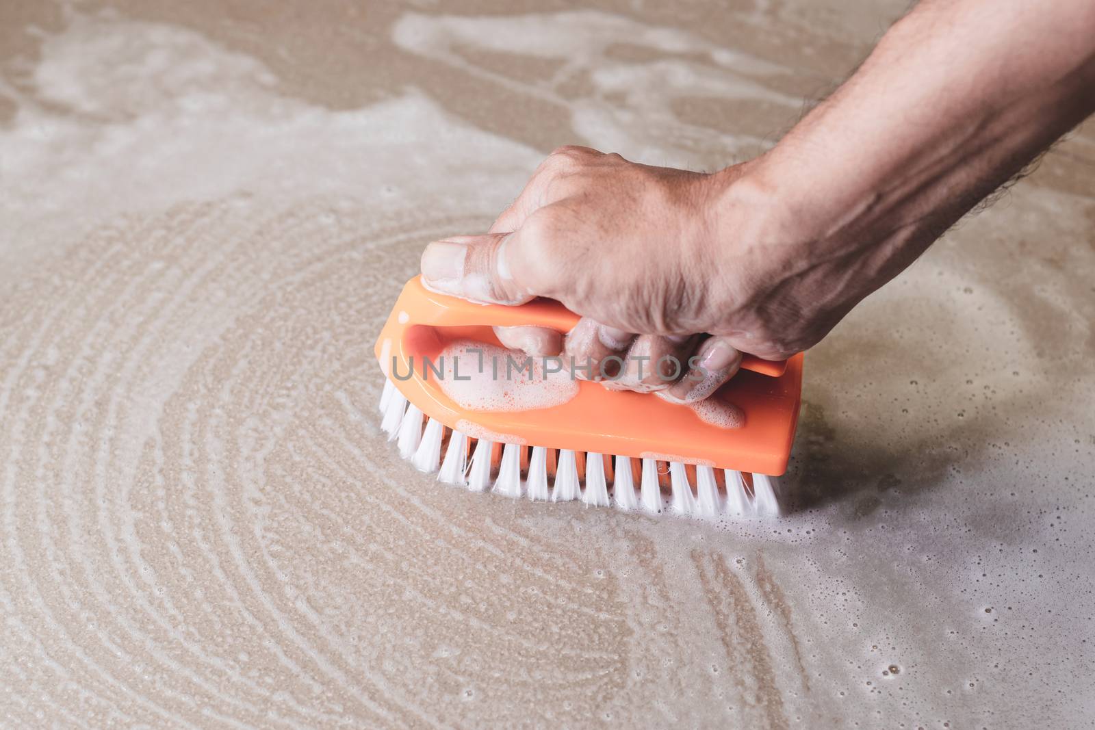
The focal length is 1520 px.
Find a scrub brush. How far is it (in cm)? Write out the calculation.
Pixel: (580, 421)
Endpoints: (386, 375), (783, 467)
Size in pixels = √((783 - 386)² + (467 - 375)²) = 408 px
Physical size ≈ 14.3 cm
Depth = focal length · physical size / size in pixels = 1520 · 14.3 / 408 = 53.3 cm
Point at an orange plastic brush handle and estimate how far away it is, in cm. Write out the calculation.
Pixel: (593, 401)
Endpoints: (379, 345), (793, 440)
Size in pixels = √((793 - 379)² + (440 - 345)²) = 425 px
Physical size ≈ 14.7 cm
Depth = focal length · physical size / size in pixels = 1520 · 14.7 / 425 = 52.6 cm
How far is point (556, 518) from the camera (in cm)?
53.7
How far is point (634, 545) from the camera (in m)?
0.529
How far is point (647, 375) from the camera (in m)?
0.511
